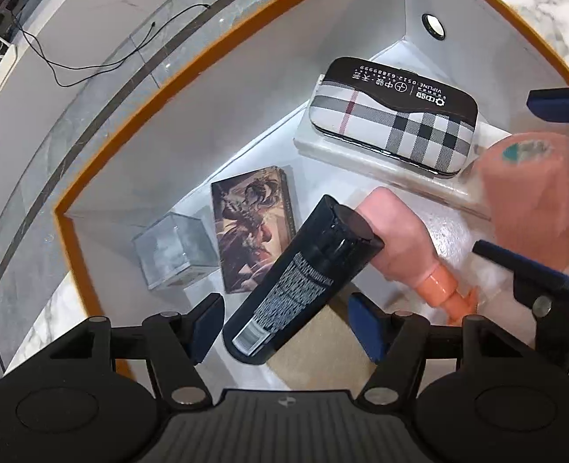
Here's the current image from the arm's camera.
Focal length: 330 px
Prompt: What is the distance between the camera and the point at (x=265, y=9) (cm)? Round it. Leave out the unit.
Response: 15

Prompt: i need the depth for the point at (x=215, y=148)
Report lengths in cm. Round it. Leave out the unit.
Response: 24

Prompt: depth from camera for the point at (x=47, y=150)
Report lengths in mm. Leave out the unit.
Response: 983

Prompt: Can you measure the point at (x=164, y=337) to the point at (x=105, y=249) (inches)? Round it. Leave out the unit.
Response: 6

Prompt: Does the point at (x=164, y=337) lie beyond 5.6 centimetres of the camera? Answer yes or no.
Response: yes

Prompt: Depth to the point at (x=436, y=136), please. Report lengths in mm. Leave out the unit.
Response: 161

